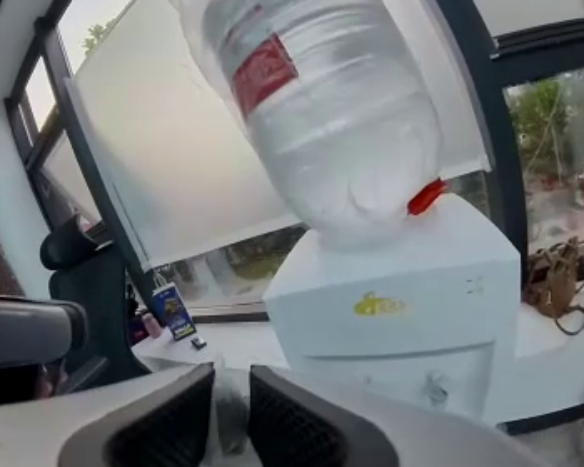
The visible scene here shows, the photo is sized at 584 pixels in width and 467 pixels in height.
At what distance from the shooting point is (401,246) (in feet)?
0.95

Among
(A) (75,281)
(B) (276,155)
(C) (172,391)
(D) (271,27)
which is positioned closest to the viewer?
(C) (172,391)

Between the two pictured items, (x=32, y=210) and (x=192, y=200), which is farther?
(x=32, y=210)

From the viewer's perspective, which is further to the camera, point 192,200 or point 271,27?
point 192,200

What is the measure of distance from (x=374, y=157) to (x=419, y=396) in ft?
1.04

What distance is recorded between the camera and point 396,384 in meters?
0.31

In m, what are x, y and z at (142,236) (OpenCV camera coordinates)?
(-0.822, 0.009, 1.236)

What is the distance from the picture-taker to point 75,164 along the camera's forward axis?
124.7cm

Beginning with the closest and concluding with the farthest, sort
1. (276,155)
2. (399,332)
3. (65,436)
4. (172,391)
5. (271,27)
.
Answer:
1. (65,436)
2. (172,391)
3. (271,27)
4. (399,332)
5. (276,155)

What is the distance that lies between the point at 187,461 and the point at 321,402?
0.06 metres

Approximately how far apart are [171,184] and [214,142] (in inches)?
12.37

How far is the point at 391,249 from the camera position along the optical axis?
0.29 meters

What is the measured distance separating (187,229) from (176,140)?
1.367 ft

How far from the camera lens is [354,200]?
0.942ft

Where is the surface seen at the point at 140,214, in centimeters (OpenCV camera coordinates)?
(-79.7, -11.1, 118.3)

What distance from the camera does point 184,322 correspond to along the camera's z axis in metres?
1.11

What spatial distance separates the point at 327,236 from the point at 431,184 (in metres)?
0.15

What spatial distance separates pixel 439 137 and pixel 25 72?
2.48 metres

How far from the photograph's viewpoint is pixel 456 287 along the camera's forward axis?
23.6 centimetres

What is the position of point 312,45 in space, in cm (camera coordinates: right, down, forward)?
(2.9, -18.9, 22.8)

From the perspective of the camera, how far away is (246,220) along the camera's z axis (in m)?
1.03

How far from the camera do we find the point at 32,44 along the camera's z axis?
90.1 centimetres

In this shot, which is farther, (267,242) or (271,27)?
(267,242)
